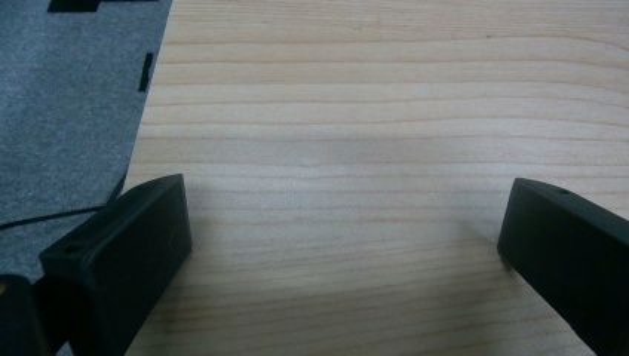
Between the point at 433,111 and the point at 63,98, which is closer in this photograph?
the point at 433,111

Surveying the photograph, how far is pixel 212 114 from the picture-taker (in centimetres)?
12.0

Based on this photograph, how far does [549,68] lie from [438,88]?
4.7 cm

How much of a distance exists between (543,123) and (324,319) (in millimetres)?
105

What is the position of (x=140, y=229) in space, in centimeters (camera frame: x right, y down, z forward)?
(-3.6, 1.1, 6.7)

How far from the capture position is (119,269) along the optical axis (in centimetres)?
6.1

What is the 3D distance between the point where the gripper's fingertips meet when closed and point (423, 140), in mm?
36

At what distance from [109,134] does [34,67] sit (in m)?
0.36

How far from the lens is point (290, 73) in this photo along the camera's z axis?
0.13m

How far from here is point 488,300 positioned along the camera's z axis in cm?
9.5

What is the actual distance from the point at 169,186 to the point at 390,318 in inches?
2.78

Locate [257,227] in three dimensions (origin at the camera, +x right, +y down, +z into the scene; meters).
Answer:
(-0.018, 0.016, 0.103)

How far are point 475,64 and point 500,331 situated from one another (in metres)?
0.10

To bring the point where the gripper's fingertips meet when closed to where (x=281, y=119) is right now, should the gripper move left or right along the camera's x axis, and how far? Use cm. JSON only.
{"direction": "left", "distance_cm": 2.2}

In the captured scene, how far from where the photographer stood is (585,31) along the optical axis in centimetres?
13.5

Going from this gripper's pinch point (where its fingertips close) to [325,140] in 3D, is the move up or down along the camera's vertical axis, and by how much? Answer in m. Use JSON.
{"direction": "up", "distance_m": 0.021}

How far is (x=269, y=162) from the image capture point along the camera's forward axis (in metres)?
0.11

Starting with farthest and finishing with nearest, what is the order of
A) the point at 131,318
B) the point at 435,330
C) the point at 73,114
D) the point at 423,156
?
1. the point at 73,114
2. the point at 423,156
3. the point at 435,330
4. the point at 131,318

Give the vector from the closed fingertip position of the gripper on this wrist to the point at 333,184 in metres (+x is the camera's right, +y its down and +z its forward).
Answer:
(-0.003, -0.005, -0.005)

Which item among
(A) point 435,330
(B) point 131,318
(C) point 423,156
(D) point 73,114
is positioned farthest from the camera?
(D) point 73,114

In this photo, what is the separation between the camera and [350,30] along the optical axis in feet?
0.45

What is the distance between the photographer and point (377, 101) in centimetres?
12.2

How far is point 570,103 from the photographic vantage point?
0.398 feet

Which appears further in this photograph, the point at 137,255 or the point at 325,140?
the point at 325,140

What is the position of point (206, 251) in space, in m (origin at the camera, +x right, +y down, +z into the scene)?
(-0.034, 0.023, 0.101)

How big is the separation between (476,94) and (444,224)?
55mm

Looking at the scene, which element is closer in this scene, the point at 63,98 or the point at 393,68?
the point at 393,68
